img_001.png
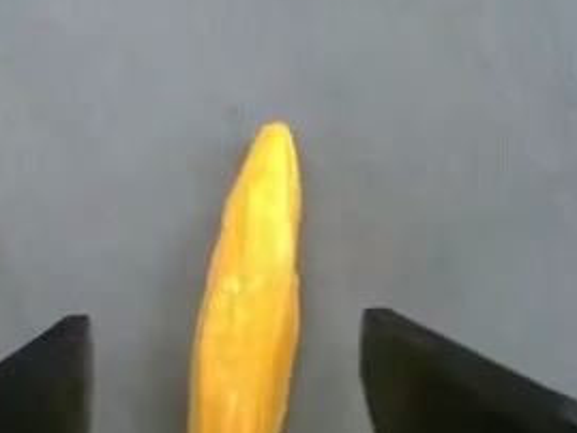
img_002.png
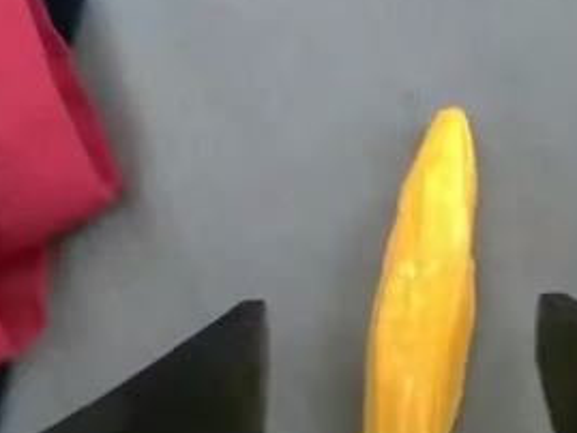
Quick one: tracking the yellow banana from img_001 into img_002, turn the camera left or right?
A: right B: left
A
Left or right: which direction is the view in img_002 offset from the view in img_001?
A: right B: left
B
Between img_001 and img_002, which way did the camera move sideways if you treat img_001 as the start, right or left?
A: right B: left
B
